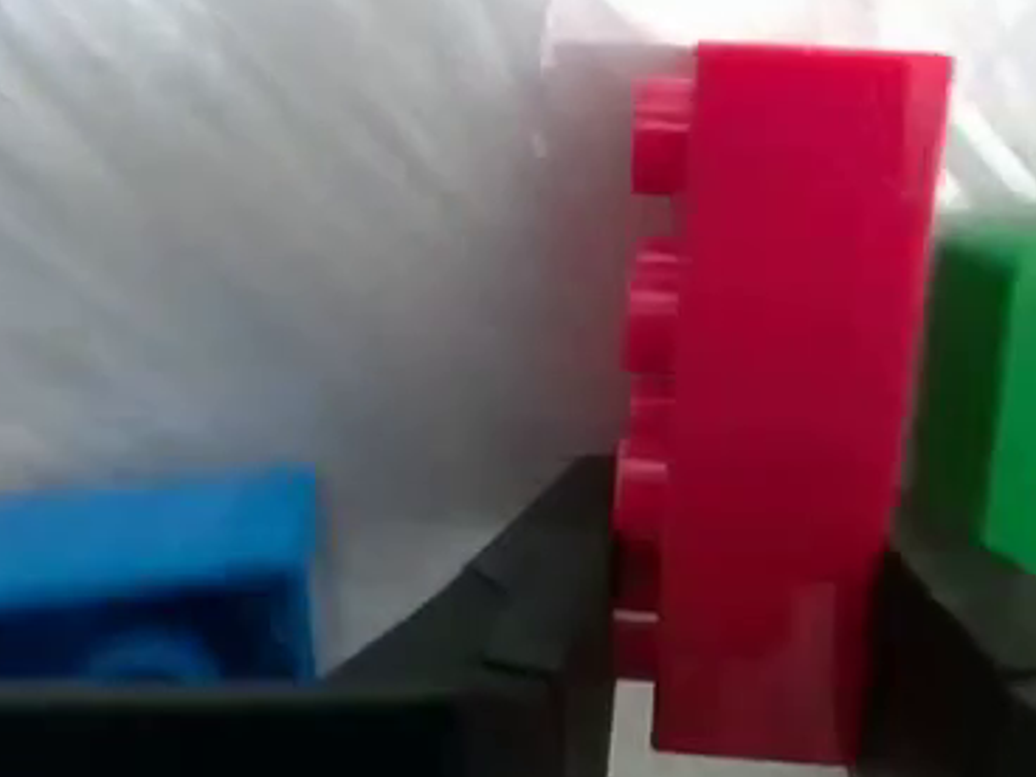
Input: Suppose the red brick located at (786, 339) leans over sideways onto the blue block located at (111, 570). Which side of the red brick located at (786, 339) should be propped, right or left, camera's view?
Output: Left.
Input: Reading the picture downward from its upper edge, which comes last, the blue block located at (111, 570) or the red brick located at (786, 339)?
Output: The blue block.
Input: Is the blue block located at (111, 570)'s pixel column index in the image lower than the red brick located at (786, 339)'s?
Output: Yes.
